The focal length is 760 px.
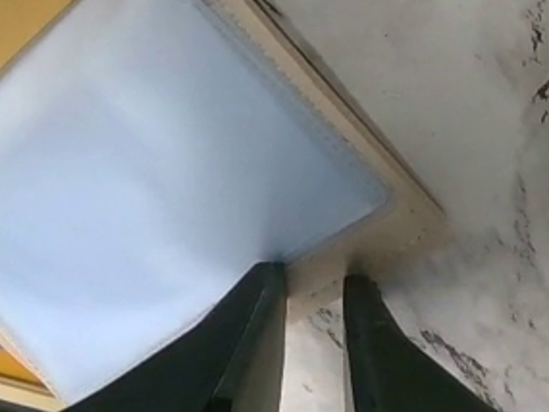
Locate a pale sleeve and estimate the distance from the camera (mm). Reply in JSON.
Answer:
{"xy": [133, 191], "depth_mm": 149}

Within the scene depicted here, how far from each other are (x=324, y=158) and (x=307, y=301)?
3.5 centimetres

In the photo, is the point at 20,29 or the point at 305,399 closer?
the point at 20,29

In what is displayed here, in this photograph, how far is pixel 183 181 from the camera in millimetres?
145

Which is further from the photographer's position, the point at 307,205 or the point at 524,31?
the point at 307,205

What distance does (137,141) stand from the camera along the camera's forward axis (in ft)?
0.467

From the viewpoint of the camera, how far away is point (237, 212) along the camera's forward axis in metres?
0.146

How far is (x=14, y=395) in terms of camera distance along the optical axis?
0.642ft

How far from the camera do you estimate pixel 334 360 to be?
16.4 cm

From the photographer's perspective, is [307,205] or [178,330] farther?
[178,330]

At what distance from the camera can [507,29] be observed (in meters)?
0.114

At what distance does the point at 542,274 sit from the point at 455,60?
45 millimetres

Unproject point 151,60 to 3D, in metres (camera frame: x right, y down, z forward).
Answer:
(-0.021, -0.025, 0.133)

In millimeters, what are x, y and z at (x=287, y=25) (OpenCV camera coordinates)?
(2, -30, 124)

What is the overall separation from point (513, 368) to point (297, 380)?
1.90 inches

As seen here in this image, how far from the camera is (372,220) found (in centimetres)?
14.0

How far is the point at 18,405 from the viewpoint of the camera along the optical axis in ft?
0.648
